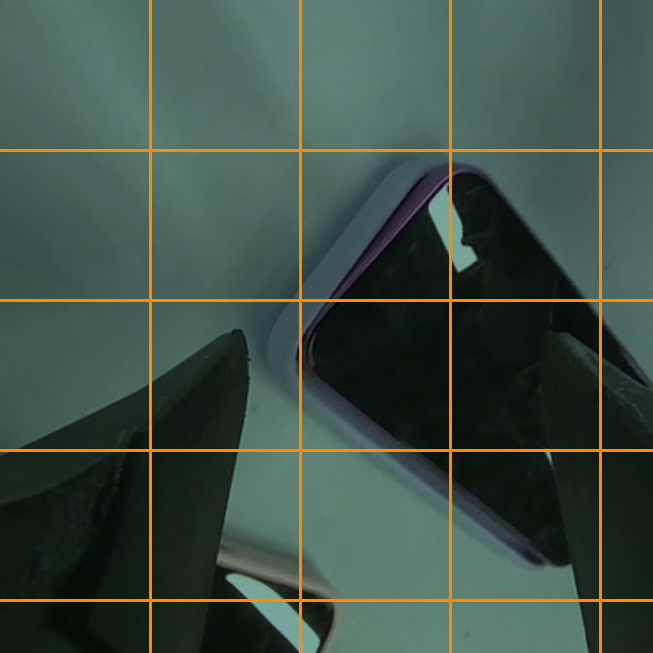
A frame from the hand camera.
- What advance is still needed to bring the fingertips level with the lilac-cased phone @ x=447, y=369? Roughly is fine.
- 1 inch
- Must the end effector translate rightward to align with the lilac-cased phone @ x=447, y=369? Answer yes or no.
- yes
